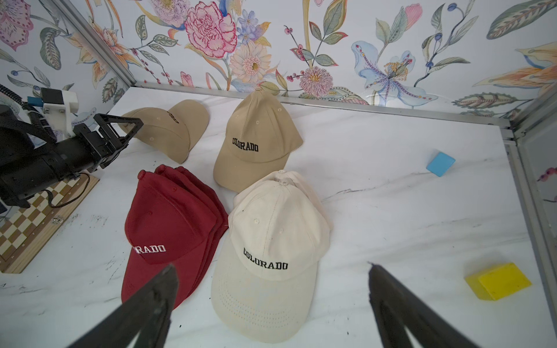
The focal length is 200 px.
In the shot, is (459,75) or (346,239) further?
(459,75)

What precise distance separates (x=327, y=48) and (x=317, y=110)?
139 millimetres

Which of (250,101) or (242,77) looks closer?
(250,101)

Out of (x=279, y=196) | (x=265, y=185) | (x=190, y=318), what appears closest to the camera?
(x=279, y=196)

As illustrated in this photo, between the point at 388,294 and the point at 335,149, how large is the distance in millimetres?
410

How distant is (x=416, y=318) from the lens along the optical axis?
6.6 cm

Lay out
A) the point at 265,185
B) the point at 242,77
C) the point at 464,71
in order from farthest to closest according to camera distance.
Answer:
the point at 242,77
the point at 464,71
the point at 265,185

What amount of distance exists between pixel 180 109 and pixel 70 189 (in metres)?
0.334

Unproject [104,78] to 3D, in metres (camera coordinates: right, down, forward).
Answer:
(-0.602, -0.295, 0.697)

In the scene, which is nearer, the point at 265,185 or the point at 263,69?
the point at 265,185

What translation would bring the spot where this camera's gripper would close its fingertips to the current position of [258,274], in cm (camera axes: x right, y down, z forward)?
(-2.4, 11.6, 22.6)

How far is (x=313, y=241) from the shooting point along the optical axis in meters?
0.308

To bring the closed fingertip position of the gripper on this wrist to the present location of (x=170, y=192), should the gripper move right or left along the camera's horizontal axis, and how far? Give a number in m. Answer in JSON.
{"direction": "left", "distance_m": 0.176}

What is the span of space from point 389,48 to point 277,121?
287 mm

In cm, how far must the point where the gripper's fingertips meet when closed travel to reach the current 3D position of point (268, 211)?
21.0

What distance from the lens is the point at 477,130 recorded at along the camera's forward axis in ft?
1.410

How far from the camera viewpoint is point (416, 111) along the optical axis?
499 mm

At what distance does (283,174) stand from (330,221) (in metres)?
0.142

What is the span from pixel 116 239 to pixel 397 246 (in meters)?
0.589

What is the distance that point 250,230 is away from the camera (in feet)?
1.022

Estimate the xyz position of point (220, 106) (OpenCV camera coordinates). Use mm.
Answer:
(-158, -172, 599)

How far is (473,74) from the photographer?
417 mm

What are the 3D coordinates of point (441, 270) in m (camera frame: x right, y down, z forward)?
(0.282, 0.161, 0.323)

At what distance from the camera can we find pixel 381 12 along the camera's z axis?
1.259 ft

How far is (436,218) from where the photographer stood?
0.360m

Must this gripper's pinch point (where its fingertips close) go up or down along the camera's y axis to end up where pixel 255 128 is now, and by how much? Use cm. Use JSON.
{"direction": "up", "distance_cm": 13.0}

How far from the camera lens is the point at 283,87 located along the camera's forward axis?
58.5 cm
